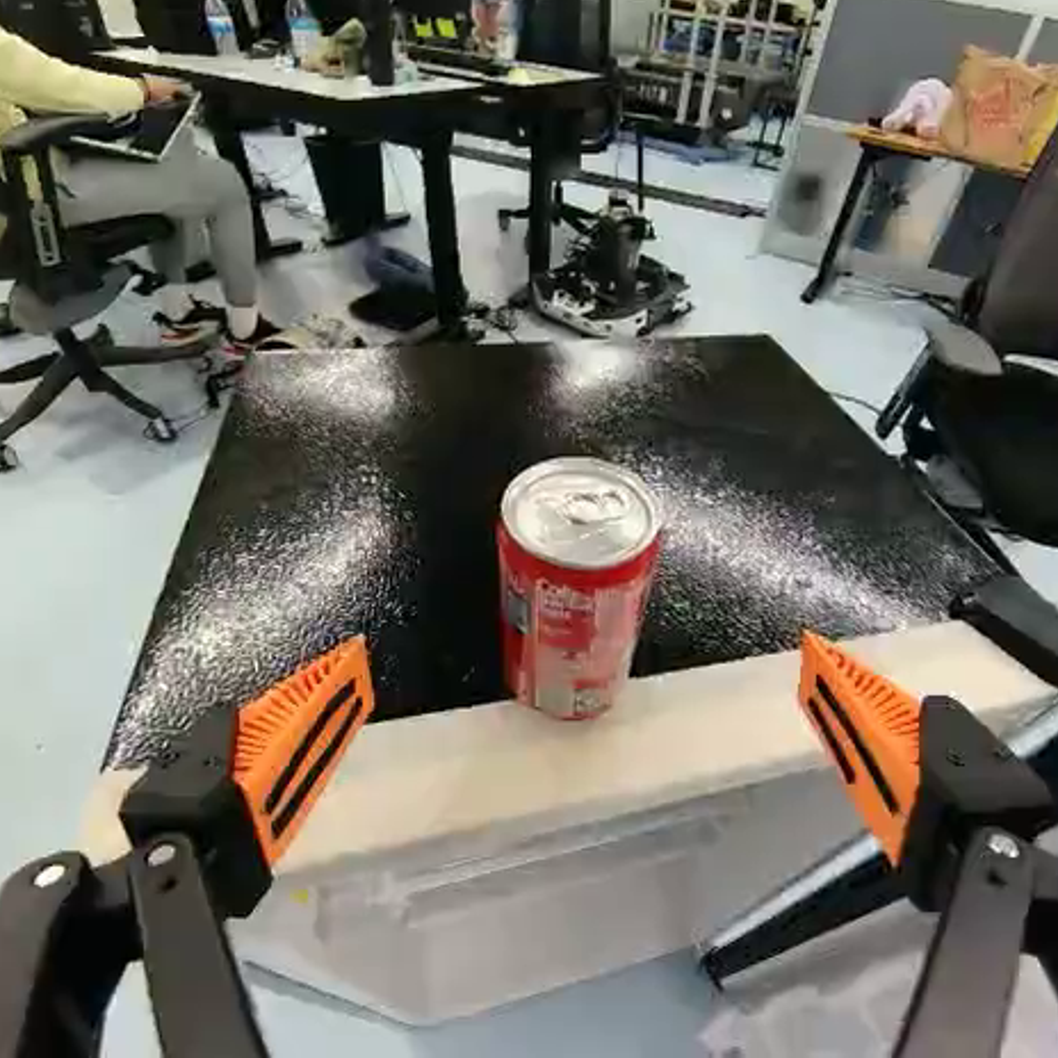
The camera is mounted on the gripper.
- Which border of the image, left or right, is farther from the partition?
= left
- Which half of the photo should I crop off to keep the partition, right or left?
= left
